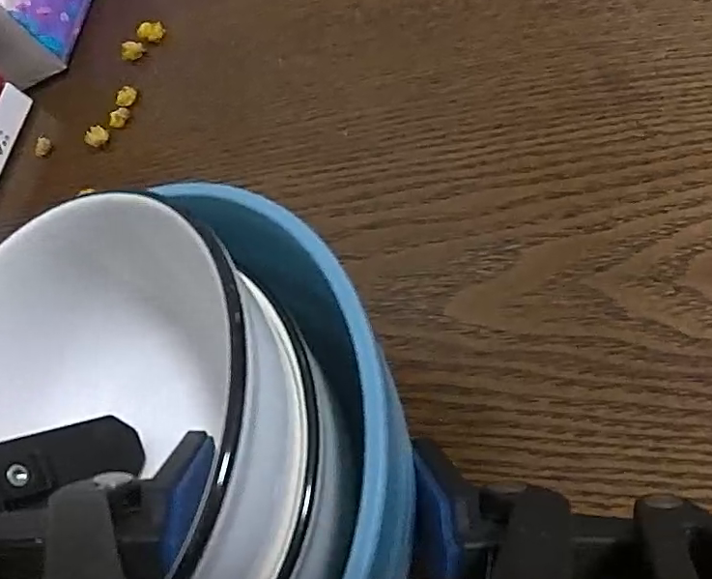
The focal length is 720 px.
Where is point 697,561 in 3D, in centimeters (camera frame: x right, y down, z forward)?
(4.5, 3.6, 8.2)

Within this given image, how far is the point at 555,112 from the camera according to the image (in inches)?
8.61

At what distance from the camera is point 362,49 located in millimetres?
267

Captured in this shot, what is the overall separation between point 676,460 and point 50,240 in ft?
0.522

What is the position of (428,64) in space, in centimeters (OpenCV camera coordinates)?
(2.7, -8.1, 24.9)

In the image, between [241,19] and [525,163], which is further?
[241,19]

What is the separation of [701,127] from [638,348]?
7.2 centimetres

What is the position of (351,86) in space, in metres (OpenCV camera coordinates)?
(-0.001, -0.075, 0.261)

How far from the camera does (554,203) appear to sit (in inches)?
8.15

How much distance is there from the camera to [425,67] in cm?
25.0

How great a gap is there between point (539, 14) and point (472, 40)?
0.026 metres

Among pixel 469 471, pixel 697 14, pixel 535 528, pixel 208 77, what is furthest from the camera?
pixel 208 77

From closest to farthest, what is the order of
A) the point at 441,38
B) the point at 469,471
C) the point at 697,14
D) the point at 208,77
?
1. the point at 469,471
2. the point at 697,14
3. the point at 441,38
4. the point at 208,77

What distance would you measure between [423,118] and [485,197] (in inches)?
1.63

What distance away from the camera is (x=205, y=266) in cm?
13.3

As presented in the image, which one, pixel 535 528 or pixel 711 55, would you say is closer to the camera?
pixel 535 528

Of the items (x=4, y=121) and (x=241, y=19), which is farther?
(x=4, y=121)

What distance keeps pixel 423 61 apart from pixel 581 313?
0.113 meters

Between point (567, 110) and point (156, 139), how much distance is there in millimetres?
174

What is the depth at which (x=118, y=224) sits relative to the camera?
0.145 metres

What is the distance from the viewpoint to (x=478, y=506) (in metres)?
0.103

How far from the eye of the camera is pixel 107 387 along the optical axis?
170 mm

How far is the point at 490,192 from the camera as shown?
0.217 meters
